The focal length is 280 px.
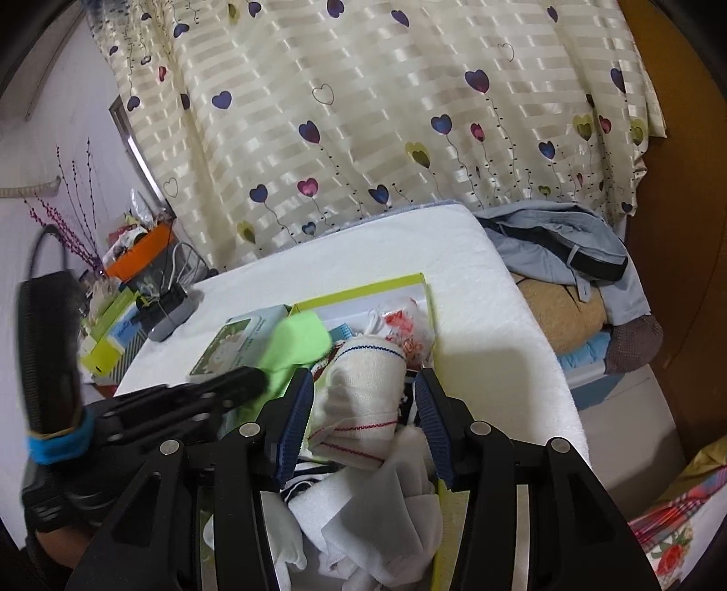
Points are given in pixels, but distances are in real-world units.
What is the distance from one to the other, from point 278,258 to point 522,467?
0.532 metres

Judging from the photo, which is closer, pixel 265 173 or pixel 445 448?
pixel 445 448

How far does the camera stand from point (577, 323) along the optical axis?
0.398 metres

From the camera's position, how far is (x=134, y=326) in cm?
55.8

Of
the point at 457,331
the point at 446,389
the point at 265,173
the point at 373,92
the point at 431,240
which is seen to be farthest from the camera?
the point at 265,173

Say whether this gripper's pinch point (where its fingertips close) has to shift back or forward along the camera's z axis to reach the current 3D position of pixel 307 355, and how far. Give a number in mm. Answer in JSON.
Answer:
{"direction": "forward", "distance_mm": 68}

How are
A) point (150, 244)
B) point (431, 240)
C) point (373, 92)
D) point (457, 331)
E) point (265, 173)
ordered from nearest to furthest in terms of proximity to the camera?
1. point (457, 331)
2. point (431, 240)
3. point (373, 92)
4. point (265, 173)
5. point (150, 244)

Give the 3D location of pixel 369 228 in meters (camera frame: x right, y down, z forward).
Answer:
(0.014, -0.131, 0.472)

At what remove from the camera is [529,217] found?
1.590 feet

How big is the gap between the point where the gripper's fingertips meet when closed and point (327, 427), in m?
0.031

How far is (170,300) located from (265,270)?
237mm

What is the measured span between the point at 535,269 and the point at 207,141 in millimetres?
787

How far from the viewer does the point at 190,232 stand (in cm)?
61.6

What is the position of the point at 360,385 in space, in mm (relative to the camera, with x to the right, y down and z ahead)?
(-1, 42, 144)

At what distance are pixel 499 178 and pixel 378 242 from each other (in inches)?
17.23

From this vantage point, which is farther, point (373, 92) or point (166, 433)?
point (373, 92)

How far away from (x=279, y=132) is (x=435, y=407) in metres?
0.688

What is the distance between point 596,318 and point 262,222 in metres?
0.783

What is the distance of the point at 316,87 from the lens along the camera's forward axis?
44.4 centimetres

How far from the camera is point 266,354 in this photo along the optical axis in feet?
0.697

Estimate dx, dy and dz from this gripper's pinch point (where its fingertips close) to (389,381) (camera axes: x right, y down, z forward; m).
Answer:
(0.014, 0.005, 0.018)

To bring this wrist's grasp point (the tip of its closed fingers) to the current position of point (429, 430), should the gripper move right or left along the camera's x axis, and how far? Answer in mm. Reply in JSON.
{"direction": "right", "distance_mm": 24}

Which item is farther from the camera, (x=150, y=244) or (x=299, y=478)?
(x=150, y=244)

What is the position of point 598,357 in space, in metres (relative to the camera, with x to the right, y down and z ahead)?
(0.502, 0.110, 0.427)

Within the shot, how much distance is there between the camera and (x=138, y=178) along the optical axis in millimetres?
664

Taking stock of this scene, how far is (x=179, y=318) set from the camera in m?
0.507

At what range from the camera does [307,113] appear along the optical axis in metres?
0.519
